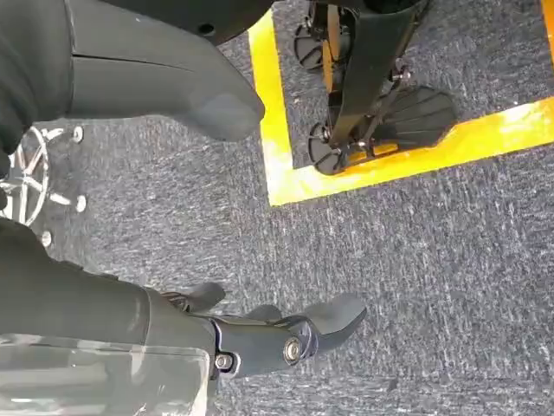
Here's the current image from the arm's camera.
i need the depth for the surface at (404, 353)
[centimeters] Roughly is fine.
62 centimeters.
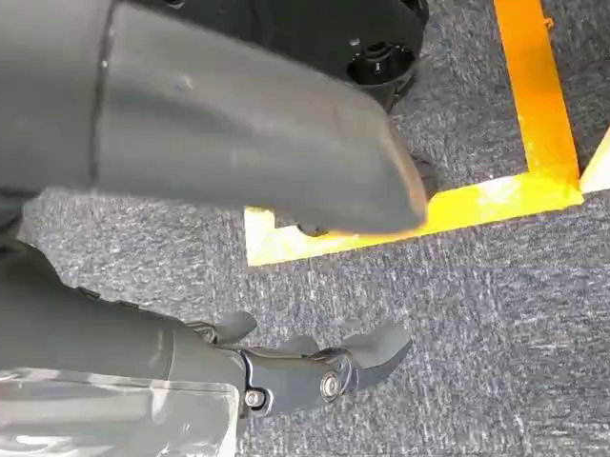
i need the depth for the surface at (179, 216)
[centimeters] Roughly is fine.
89 centimeters.
